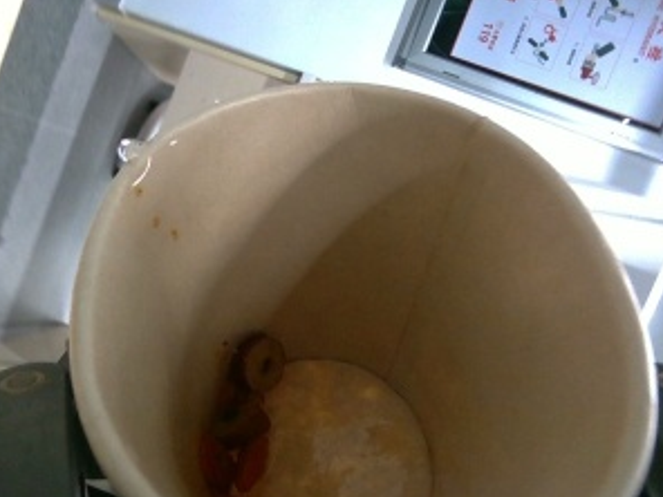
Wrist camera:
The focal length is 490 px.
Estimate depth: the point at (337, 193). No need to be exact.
Depth: 11 cm.

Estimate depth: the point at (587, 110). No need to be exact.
Depth: 143 cm.

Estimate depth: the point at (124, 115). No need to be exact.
Depth: 178 cm.

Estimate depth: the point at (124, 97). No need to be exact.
Depth: 173 cm.

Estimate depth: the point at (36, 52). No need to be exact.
Depth: 122 cm.

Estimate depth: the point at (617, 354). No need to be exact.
Depth: 7 cm.

